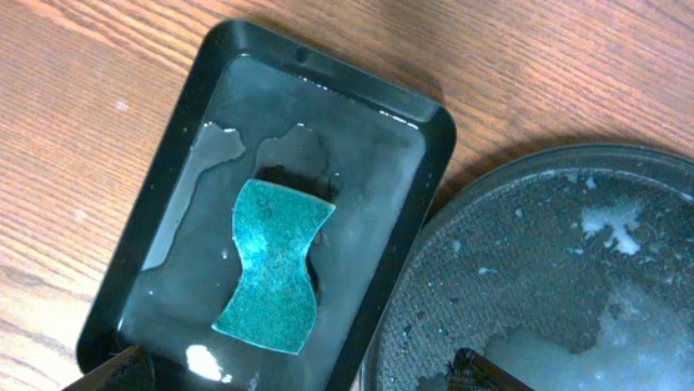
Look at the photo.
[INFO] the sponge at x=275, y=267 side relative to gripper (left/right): left
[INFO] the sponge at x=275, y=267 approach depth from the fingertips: 17.8 cm
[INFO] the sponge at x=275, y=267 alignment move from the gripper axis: left: 1.9 cm; down: 8.3 cm
